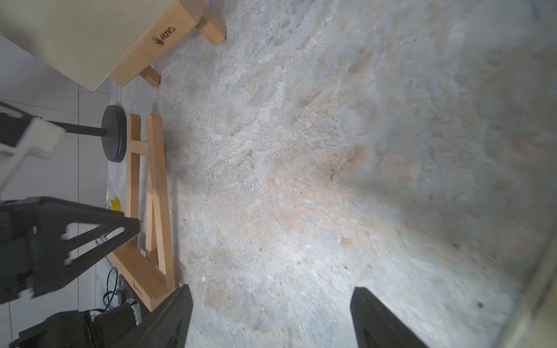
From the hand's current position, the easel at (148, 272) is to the left.
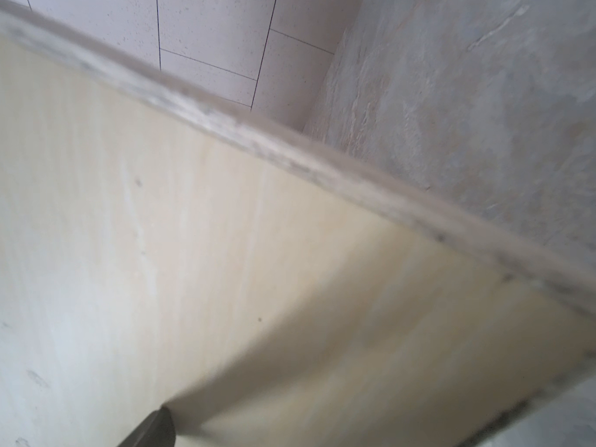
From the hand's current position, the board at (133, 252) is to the left.
